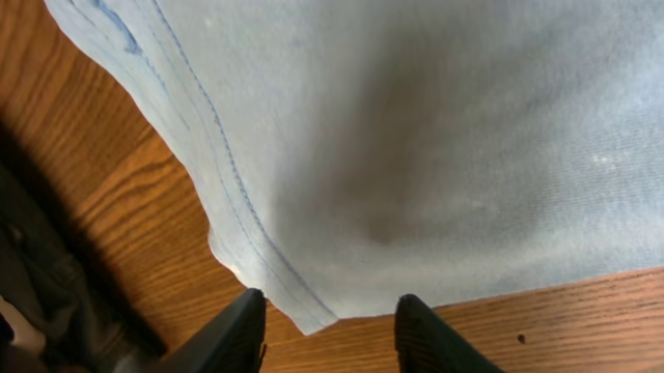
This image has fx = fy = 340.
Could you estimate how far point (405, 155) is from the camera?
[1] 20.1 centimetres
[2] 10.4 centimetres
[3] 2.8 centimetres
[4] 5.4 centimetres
[2]
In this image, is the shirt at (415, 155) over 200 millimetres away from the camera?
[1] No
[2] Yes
[1]
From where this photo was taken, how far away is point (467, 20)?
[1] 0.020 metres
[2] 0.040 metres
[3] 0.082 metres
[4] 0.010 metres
[3]
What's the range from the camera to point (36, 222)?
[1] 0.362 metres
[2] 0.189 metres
[2]
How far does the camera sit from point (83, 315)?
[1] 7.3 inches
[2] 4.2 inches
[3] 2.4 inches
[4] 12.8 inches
[1]
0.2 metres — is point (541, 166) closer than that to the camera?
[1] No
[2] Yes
[2]
